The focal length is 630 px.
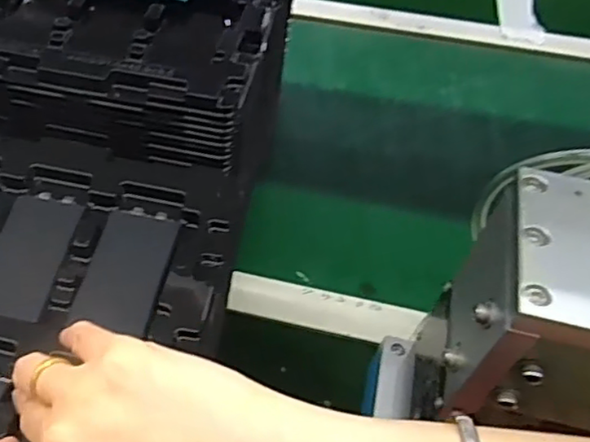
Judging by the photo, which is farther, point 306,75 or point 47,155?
point 306,75

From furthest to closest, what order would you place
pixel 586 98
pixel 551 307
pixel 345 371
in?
1. pixel 586 98
2. pixel 345 371
3. pixel 551 307

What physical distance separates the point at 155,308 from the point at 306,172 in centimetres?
35.7

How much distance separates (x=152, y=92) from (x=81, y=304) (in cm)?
14.8

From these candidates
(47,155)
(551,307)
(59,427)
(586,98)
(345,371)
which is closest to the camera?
(59,427)

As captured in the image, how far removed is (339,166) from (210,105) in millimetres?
289

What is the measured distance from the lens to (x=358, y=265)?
1.945ft

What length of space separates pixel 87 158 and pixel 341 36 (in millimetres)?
466

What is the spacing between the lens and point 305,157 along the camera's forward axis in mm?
674

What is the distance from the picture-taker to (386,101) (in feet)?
2.37

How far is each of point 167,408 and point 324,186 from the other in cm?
46.9

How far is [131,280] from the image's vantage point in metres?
0.34

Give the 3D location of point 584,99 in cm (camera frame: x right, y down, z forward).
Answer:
(28.5, -11.9, 72.6)

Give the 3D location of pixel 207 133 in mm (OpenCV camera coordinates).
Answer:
(-59, -57, 417)

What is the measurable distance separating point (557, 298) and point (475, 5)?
680mm

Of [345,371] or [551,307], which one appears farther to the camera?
[345,371]

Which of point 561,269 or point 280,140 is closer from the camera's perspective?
point 561,269

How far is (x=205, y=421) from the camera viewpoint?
19.9 centimetres

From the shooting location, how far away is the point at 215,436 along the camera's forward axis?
0.647 ft

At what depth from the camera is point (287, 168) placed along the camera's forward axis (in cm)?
66.1

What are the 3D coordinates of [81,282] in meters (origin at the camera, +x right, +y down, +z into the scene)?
(-0.118, 0.033, 0.331)

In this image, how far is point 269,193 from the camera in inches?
24.93

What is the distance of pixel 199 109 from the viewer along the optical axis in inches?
15.86
